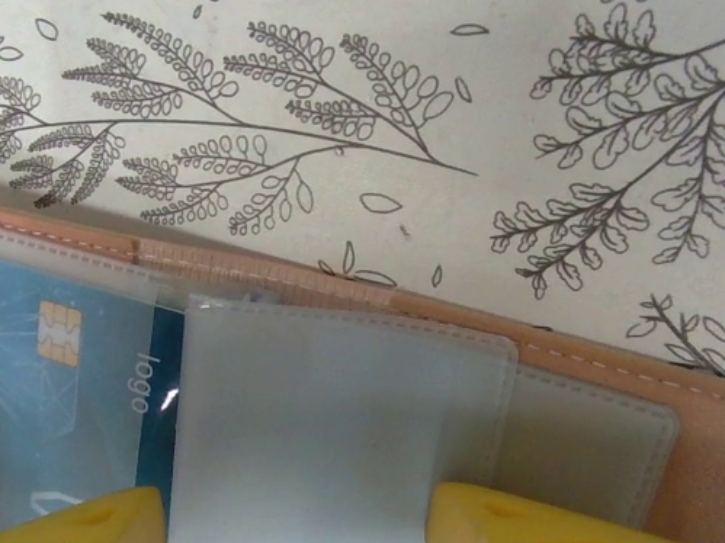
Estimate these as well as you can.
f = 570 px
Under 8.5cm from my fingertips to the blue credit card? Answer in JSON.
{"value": true}
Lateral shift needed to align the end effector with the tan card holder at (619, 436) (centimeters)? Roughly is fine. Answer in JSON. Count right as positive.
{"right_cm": 5}
